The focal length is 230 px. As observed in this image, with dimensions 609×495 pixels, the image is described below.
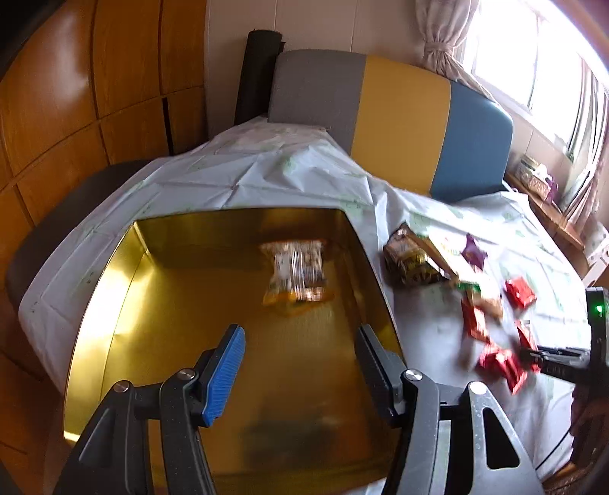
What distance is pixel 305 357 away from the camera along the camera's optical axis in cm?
19.8

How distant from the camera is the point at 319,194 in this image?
0.386 m

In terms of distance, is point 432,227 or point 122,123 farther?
point 122,123

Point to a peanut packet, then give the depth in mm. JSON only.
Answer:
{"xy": [296, 274], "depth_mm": 223}

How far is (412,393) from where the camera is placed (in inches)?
2.58

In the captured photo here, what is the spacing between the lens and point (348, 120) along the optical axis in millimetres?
792

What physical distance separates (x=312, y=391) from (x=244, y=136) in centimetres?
70.1

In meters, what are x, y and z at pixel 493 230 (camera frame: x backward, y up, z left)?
(-0.395, 0.080, -0.443)

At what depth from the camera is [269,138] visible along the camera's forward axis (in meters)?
0.610

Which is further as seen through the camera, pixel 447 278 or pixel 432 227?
pixel 432 227

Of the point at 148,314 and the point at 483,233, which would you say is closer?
the point at 148,314

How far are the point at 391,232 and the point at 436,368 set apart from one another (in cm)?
21.3

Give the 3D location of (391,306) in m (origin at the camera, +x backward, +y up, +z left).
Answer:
(-0.246, -0.046, -0.103)

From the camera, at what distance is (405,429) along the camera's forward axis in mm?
51

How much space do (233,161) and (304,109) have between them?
566 millimetres

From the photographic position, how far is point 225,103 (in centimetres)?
107.8

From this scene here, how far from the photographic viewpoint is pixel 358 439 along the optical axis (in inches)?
5.81

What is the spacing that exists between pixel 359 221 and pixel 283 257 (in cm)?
16.5

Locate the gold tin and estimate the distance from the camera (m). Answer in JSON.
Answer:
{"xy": [113, 304], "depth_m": 0.199}
